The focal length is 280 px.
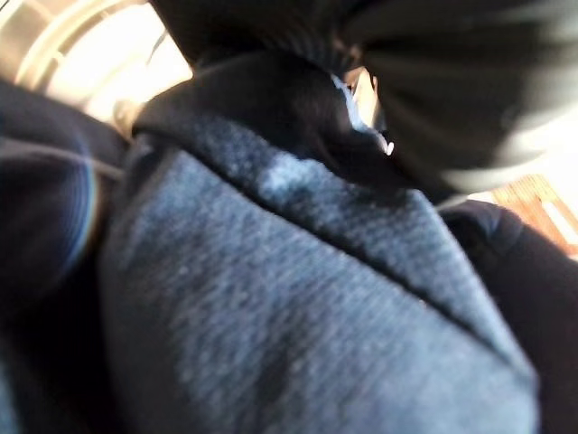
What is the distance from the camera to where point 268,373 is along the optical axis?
0.06 meters

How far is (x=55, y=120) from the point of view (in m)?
0.10

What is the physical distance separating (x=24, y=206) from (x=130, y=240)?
0.03m

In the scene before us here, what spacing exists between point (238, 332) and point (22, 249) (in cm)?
5.7

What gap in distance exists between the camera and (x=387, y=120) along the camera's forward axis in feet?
0.21

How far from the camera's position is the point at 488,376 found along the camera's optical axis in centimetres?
6.8

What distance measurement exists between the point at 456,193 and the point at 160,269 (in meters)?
0.07

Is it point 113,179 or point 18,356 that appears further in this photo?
point 113,179

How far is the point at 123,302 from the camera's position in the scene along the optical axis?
0.06 m

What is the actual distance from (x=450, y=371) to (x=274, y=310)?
43mm

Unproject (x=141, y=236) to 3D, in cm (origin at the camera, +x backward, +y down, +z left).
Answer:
(-6.1, 0.1, 3.3)

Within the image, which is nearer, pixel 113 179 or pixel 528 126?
pixel 528 126

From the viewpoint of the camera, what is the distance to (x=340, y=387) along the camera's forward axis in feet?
0.20

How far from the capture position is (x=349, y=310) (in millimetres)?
66

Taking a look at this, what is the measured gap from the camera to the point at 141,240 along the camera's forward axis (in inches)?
2.41

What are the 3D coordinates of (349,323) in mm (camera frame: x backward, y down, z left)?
(-65, 21, -13)

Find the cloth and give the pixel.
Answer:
(298,298)
